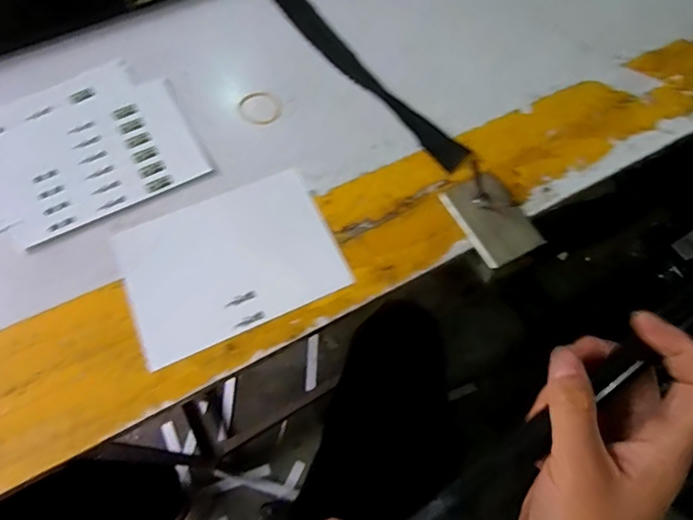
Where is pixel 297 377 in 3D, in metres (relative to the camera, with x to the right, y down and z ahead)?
(-0.102, 0.252, 1.076)

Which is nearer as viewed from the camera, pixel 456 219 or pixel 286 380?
pixel 456 219

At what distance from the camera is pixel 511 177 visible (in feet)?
1.444

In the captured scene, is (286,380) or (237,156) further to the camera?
(286,380)

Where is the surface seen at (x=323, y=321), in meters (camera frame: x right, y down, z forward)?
(-0.017, 0.048, 0.386)

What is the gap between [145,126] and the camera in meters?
0.465

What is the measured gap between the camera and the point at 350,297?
1.298 feet

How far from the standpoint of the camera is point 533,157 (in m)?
0.449

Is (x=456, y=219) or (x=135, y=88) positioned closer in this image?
(x=456, y=219)

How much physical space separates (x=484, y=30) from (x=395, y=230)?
269mm

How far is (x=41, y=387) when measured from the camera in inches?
14.55

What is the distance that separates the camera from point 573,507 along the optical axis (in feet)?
0.705

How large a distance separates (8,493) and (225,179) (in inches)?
10.60

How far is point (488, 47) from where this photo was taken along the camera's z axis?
50.7cm

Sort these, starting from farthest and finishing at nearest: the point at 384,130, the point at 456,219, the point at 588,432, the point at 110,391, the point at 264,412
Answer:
the point at 264,412 → the point at 384,130 → the point at 456,219 → the point at 110,391 → the point at 588,432

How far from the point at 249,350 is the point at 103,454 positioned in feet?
1.162

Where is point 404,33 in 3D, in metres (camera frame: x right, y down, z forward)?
(0.064, -0.248, 0.517)

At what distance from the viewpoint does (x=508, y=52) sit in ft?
1.652

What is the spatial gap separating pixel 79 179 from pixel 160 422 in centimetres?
72.9

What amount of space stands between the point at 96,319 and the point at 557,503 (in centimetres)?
33.6

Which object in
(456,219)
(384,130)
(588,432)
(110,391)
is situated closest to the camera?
(588,432)

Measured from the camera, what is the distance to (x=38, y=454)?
0.350 metres

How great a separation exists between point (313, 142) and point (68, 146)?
0.720 feet
